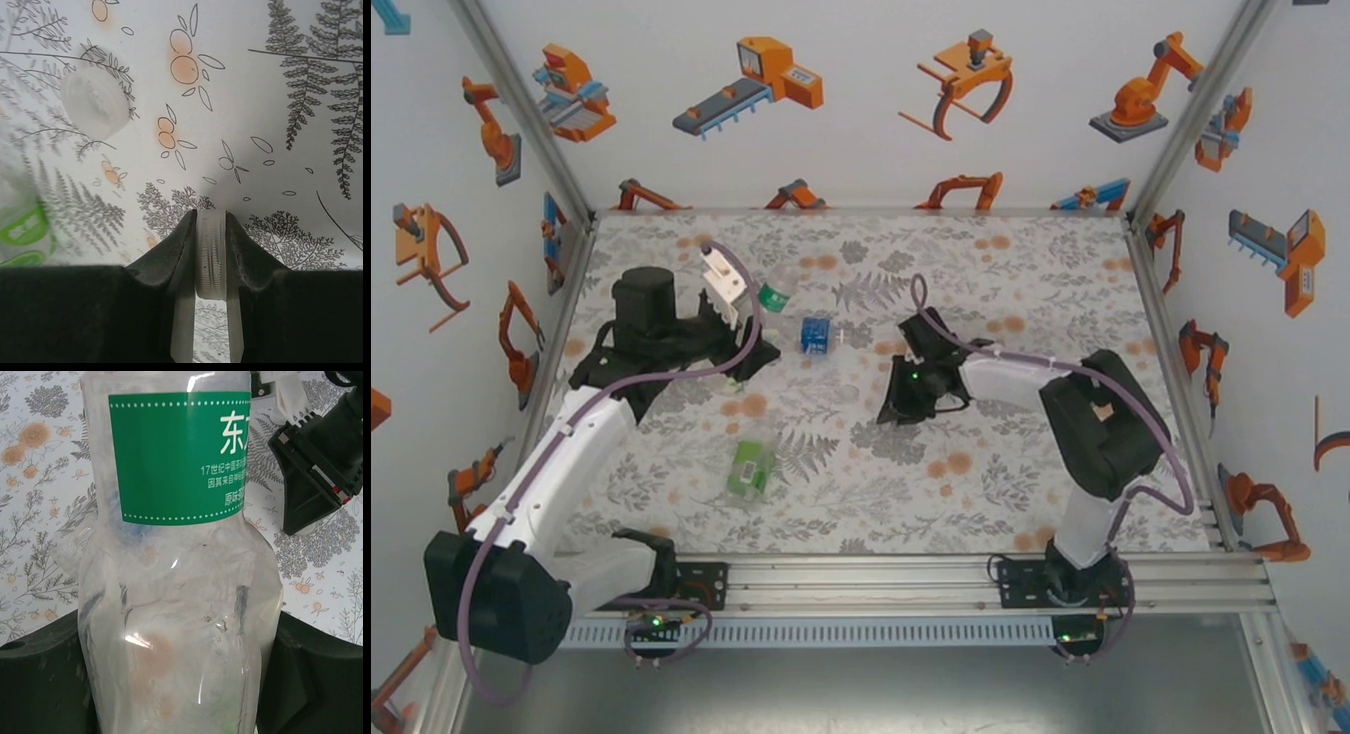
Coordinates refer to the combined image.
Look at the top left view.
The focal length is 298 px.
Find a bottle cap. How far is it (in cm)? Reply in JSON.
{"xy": [212, 265], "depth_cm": 12.8}
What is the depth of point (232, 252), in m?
0.10
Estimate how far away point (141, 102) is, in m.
0.14
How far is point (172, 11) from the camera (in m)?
0.10
